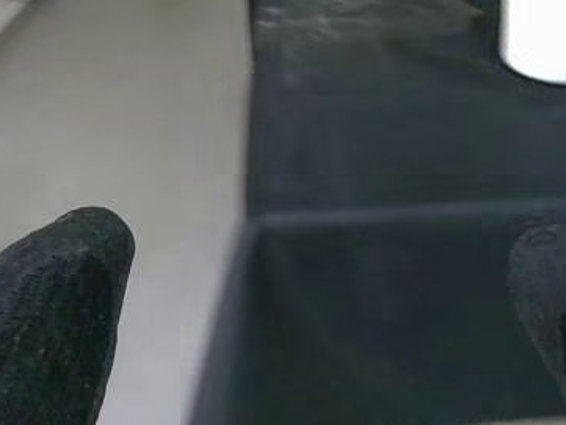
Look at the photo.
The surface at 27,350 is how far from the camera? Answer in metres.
0.07
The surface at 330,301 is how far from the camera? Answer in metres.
0.26
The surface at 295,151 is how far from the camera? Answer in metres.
0.29
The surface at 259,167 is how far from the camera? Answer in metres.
0.29
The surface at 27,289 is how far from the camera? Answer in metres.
0.08
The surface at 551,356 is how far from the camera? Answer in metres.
0.09
